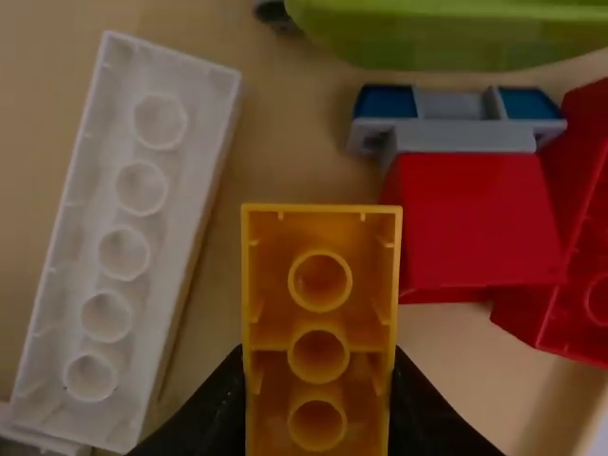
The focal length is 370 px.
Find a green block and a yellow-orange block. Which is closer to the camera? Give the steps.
Green block: at (456, 32), depth ≈ 6.2 cm
Yellow-orange block: at (320, 286), depth ≈ 8.5 cm
Compare the depths: 6.2 < 8.5
Closer: green block
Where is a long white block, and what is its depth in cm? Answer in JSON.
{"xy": [134, 218], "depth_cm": 9.2}
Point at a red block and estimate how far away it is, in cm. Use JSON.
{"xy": [470, 223], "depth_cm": 7.8}
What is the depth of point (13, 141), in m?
0.10
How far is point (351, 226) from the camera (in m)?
0.08
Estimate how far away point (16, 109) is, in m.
0.10
